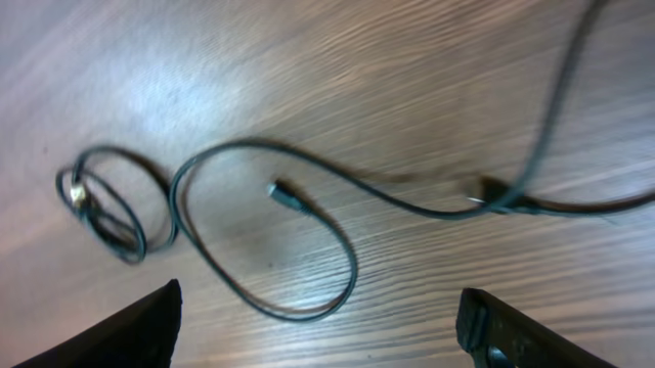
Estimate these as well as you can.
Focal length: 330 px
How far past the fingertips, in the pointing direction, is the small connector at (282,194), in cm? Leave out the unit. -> 18.8
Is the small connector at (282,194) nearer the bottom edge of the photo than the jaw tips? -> no
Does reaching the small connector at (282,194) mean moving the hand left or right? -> left
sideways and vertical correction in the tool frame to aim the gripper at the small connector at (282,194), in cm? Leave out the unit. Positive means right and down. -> [-3.7, 5.8]
